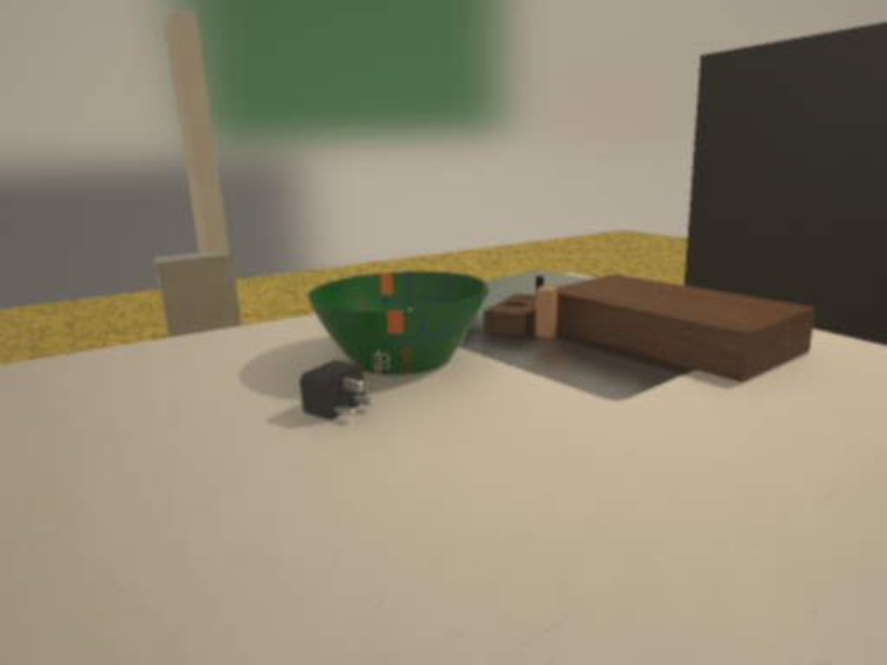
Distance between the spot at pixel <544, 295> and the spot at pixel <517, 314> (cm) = 3.8 cm
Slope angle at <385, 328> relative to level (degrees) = 66 deg
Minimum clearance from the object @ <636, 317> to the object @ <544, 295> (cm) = 0.8 cm
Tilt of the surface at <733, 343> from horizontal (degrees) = 90 deg
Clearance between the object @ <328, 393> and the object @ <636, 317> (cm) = 25.8 cm
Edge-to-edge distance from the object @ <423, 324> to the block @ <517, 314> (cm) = 4.7 cm
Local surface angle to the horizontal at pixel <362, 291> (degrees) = 66 deg
